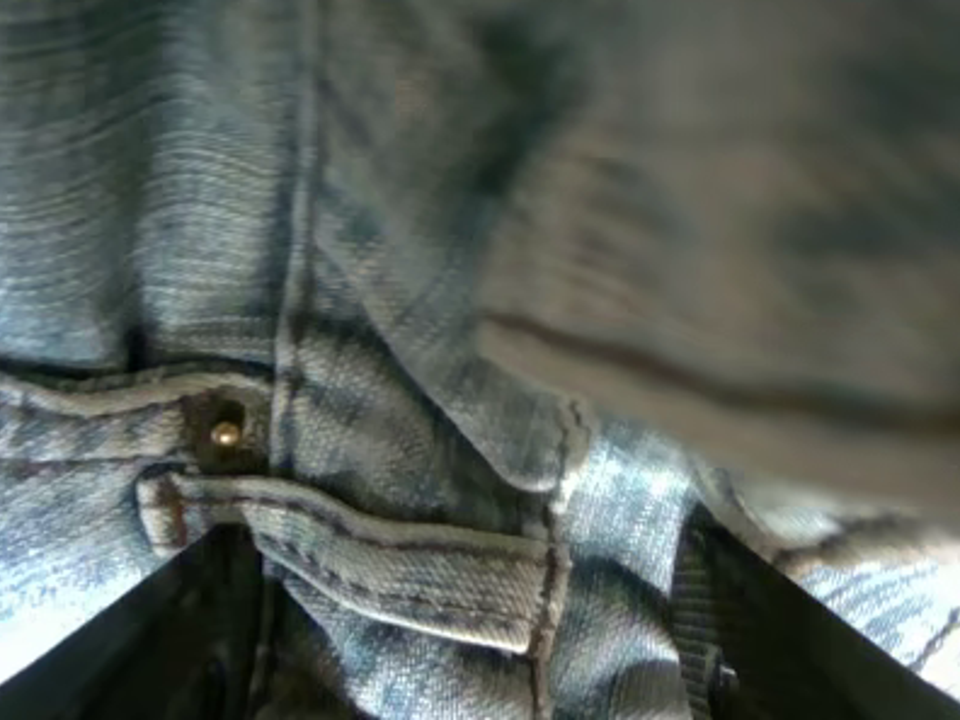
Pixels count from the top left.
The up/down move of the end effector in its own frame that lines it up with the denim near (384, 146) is 4.6 cm up.
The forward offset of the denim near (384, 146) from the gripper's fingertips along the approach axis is 2.2 cm.
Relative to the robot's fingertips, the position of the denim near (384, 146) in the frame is higher.
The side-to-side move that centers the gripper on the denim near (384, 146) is 1.0 cm left.
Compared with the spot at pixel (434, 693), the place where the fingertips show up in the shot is higher.
